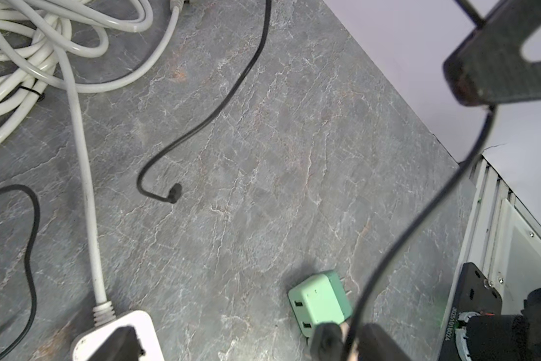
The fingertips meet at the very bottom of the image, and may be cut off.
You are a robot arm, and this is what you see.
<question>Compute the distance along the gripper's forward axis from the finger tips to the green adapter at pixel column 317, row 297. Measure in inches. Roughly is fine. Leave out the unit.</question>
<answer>6</answer>
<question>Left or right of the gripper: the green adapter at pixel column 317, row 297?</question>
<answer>right</answer>
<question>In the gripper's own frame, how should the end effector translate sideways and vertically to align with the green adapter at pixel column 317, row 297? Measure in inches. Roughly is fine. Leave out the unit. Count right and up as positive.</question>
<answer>3, -6</answer>
